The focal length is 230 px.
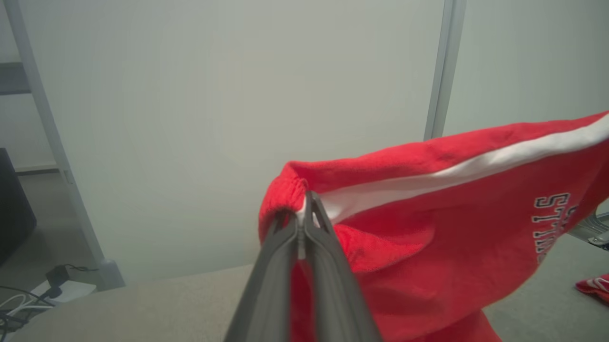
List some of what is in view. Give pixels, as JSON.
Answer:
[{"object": "garment", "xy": [451, 227]}]

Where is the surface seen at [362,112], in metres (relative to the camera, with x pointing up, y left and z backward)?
(0.185, -0.155, -0.617)

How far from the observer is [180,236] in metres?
0.61

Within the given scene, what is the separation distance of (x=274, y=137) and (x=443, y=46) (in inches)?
20.36

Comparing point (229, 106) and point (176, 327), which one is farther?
point (229, 106)

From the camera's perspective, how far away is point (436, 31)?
0.59m

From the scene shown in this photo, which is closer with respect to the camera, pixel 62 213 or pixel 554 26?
pixel 554 26

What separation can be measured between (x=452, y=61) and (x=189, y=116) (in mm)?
703

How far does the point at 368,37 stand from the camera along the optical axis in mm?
556

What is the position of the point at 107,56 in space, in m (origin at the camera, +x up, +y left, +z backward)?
(0.253, 0.392, -0.444)

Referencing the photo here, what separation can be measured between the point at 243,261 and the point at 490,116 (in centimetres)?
90.4

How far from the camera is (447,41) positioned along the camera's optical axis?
1.988 feet

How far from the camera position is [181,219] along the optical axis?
0.59 meters

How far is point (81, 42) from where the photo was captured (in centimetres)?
42.5

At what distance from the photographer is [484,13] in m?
0.61

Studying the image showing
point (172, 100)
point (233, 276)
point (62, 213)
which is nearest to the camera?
point (233, 276)

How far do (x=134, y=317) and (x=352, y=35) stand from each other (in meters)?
0.70

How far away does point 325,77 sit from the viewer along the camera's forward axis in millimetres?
563
